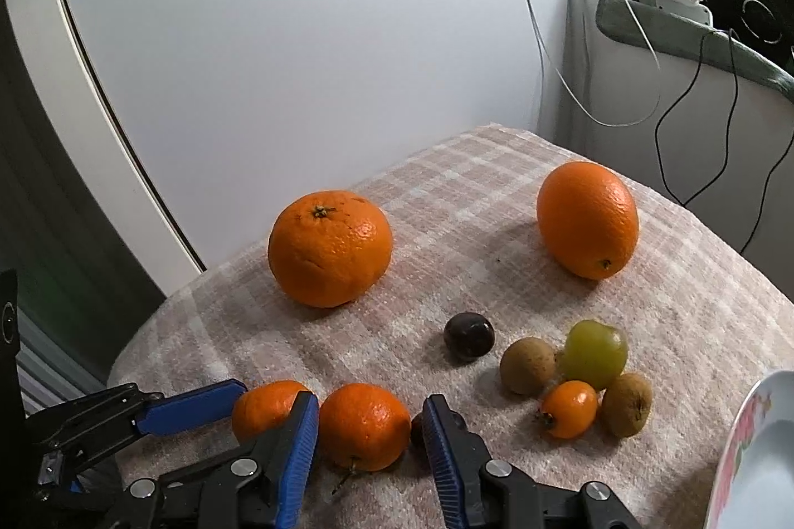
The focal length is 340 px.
To grasp the large orange at pixel (331, 239), what opening width is needed?
=> 69 mm.
To grasp the dark fruit at pixel (468, 332), what opening width is needed?
=> 24 mm.
